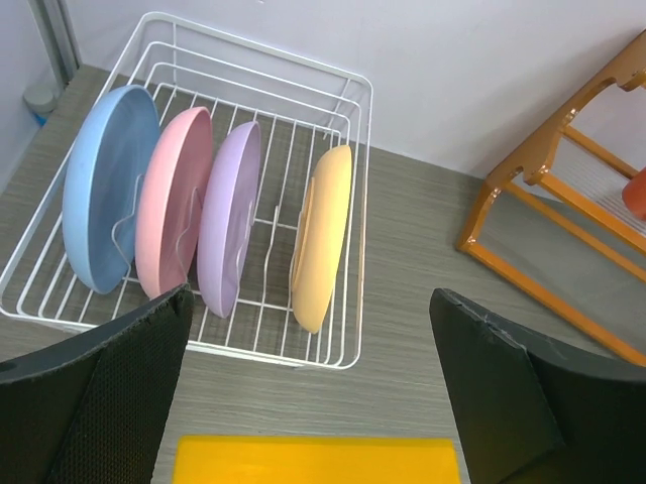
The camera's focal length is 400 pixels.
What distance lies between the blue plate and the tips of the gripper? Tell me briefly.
The blue plate is located 29.5 cm from the end effector's fingertips.
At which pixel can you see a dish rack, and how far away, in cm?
(272, 333), 46.8 cm
